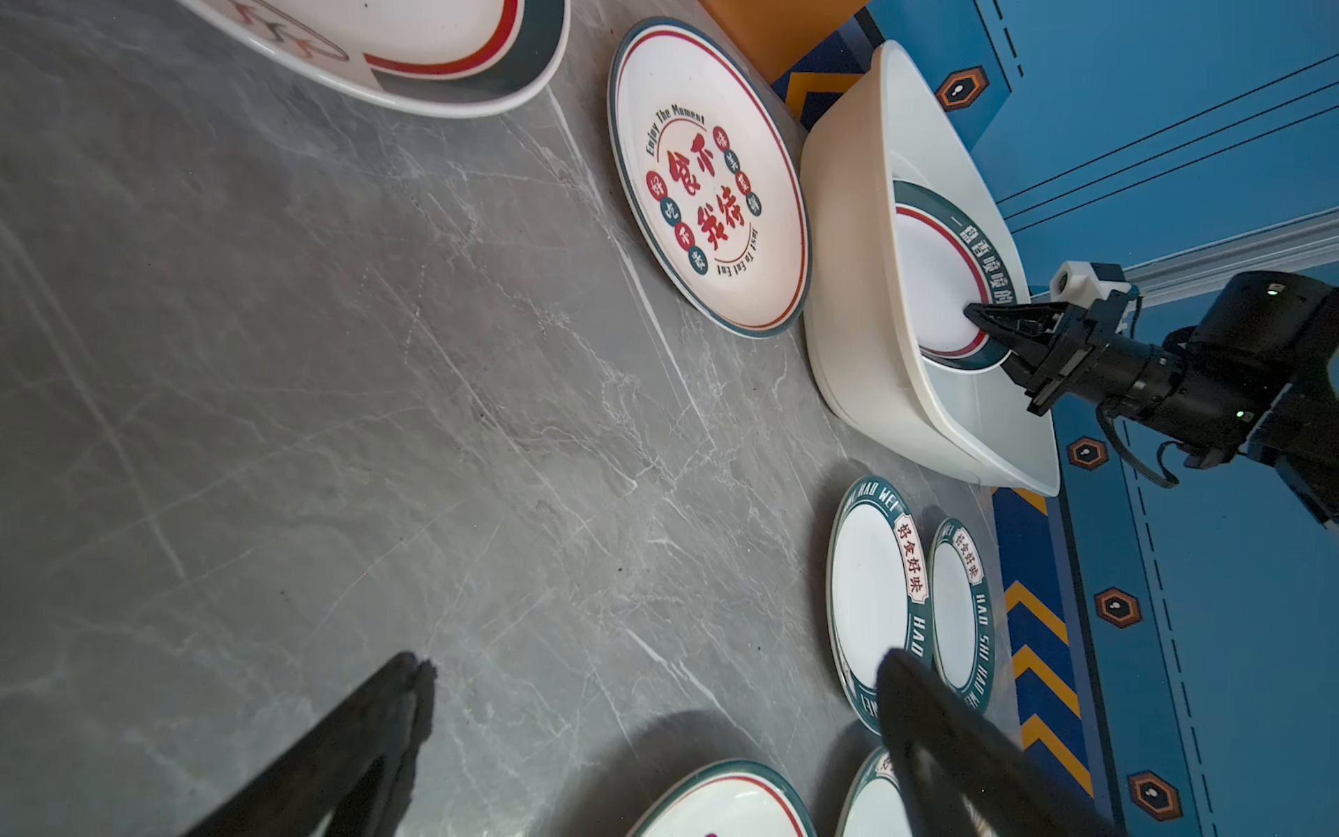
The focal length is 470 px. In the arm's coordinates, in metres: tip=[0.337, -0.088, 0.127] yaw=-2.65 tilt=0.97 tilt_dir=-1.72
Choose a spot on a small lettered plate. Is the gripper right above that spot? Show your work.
Small lettered plate: pixel (881, 617)
Spot straight below the gripper: (446, 619)
Error right in the image ≈ 0.354 m
Error up in the image ≈ -0.030 m
Image right, in the arm's axes = (cos(yaw), sin(yaw)) = (cos(-2.65), sin(-2.65)) = (-0.882, -0.472)
Image up, in the arm's axes = (-sin(yaw), cos(yaw)) = (0.472, -0.882)
Move = error right * image right + error up * image up = 0.354 * (-0.882, -0.472) + (-0.030) * (0.472, -0.882) = (-0.326, -0.141) m
New position = tip + move = (0.337, -0.088) + (-0.326, -0.141) = (0.011, -0.229) m
Distance to move = sqrt((-0.326)^2 + (-0.141)^2) = 0.355 m
Lined up (within 0.02 m)? 0.355 >= 0.02, so no
